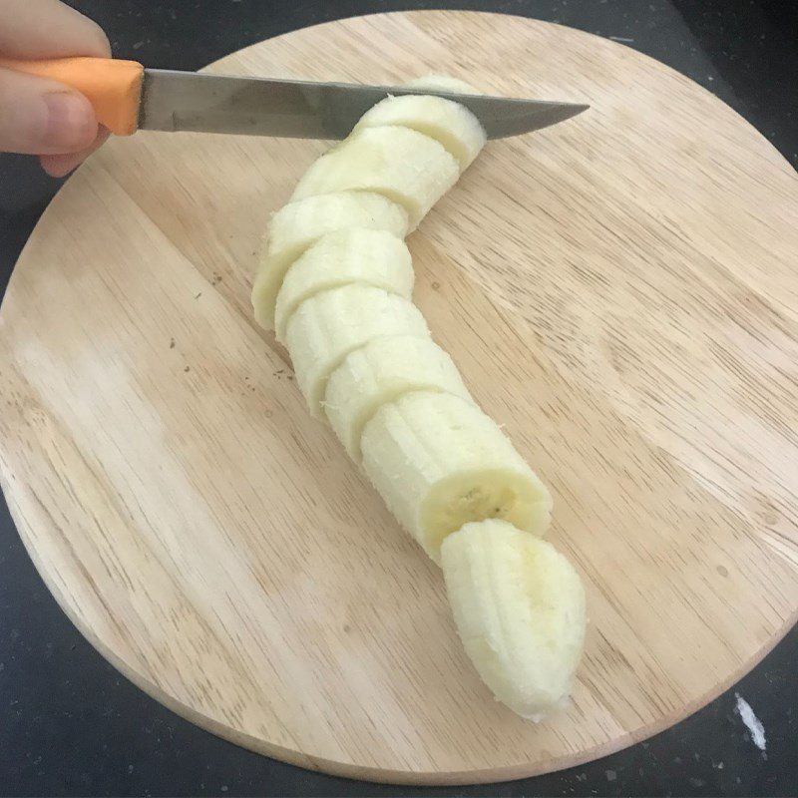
Q1. Measure the width of the banana slice at (515, 612) from the image. [cm]
A1. 2.7 cm

Q2. Measure the width of the peeled banana at (417, 389) from the image. [cm]
A2. 3.4 cm

Q3. Say which is physically larger, the metal knife blade at (310, 105) or the banana slice at (515, 612).
A3. the metal knife blade

Q4. Guess how far the peeled banana at (417, 389) is from the lens. [cm]
A4. 25.9 cm

